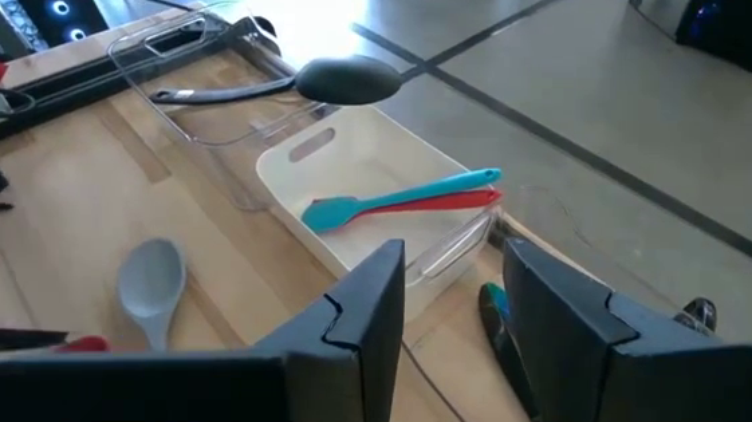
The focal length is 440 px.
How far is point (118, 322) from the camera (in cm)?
37.7
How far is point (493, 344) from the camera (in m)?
0.367
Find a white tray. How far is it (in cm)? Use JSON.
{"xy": [353, 156], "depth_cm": 48.4}
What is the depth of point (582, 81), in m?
2.115
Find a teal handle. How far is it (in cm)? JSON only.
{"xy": [460, 182], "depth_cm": 38.1}
